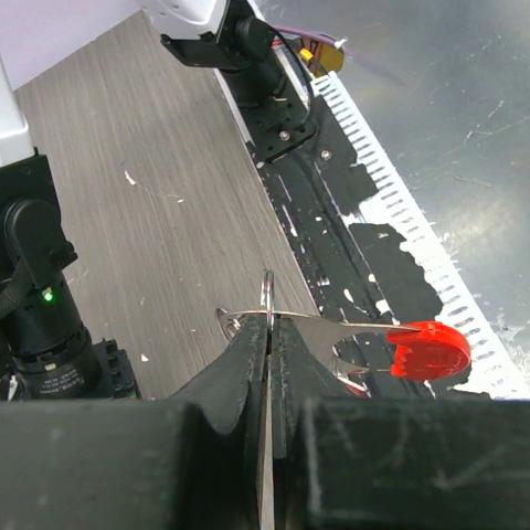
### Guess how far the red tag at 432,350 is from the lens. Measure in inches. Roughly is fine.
About 7 inches.

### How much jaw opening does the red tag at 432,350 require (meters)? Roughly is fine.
About 0.03 meters.

